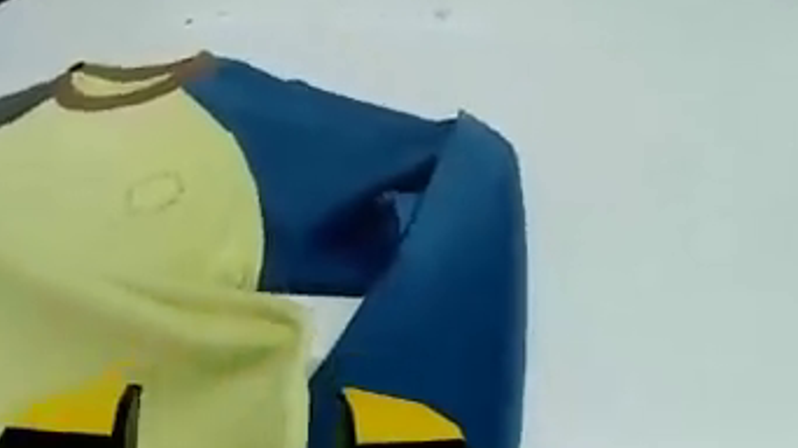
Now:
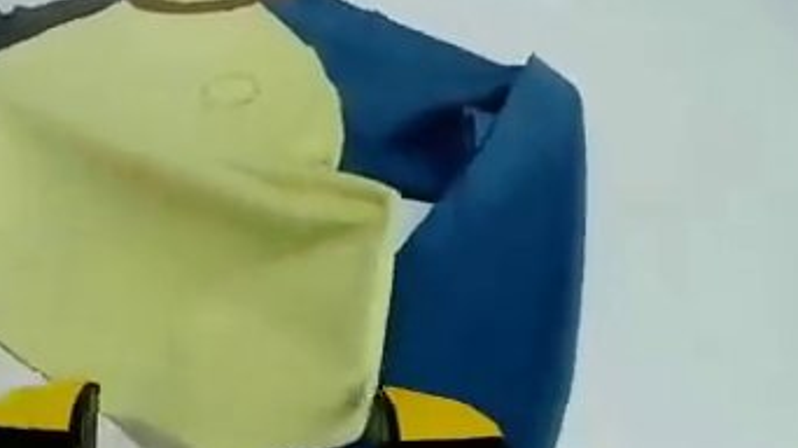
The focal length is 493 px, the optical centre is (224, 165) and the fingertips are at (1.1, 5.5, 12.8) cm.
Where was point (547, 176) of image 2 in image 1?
[481, 241]
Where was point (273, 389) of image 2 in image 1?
out of view
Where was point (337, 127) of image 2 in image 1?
[257, 229]
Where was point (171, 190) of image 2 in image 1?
[99, 319]
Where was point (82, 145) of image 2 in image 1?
[15, 272]
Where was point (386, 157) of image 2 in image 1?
[308, 255]
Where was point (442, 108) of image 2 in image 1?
[363, 193]
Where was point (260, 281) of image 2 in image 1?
[190, 406]
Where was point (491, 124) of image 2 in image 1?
[415, 206]
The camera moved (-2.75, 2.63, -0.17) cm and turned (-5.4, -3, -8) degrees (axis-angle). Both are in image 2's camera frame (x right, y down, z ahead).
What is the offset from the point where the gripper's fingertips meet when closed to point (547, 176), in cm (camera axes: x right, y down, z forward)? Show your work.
Match in image 1: (481, 241)
Lens distortion: too large to triangulate
Estimated depth ≈ 16.9 cm
Right of the camera ≈ 13.1 cm
Down from the camera ≈ 0.4 cm
Offset = (right, down, depth) − fingertips = (13.1, 0.4, 16.9) − (1.1, 5.5, 12.8) = (12.0, -5.1, 4.1) cm
If I closed now, would that point be between the fingertips? no
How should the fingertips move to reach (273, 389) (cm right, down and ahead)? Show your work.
Match in image 1: out of view, so can't triangulate
Estimated depth ≈ 13.3 cm
Right of the camera ≈ 1.4 cm
Down from the camera ≈ 6.6 cm
Offset = (right, down, depth) − fingertips = (1.4, 6.6, 13.3) − (1.1, 5.5, 12.8) = (0.3, 1.1, 0.5) cm
If I closed now, would that point be between the fingertips? maybe
